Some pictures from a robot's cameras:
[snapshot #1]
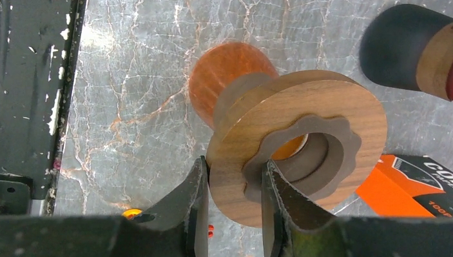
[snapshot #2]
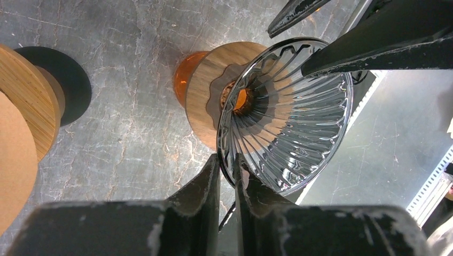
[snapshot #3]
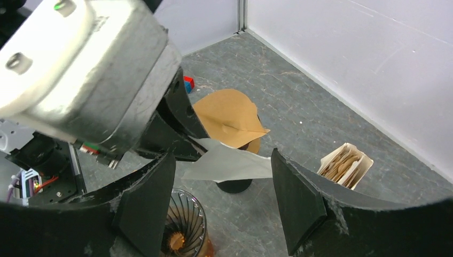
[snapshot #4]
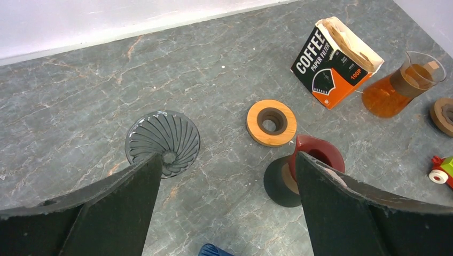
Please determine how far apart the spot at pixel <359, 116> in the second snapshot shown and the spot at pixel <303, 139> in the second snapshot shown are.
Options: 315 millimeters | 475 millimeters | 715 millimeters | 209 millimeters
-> 315 millimeters
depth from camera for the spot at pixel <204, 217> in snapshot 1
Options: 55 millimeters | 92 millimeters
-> 92 millimeters
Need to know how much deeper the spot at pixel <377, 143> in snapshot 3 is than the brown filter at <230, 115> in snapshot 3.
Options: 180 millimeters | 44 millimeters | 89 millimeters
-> 180 millimeters
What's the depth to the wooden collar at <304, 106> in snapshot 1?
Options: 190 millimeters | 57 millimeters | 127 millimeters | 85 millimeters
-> 127 millimeters
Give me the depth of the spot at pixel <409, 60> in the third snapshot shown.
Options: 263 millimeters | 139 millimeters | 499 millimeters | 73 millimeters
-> 499 millimeters
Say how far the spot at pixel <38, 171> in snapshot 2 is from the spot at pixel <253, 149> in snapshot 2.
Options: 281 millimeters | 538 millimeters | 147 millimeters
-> 281 millimeters
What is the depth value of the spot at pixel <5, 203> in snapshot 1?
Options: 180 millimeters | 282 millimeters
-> 282 millimeters
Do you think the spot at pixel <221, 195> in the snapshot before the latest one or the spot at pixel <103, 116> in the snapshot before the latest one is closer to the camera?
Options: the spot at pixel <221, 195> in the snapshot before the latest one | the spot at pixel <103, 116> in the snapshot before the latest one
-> the spot at pixel <103, 116> in the snapshot before the latest one
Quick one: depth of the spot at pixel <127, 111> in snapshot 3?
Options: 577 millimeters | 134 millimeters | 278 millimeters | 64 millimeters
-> 64 millimeters
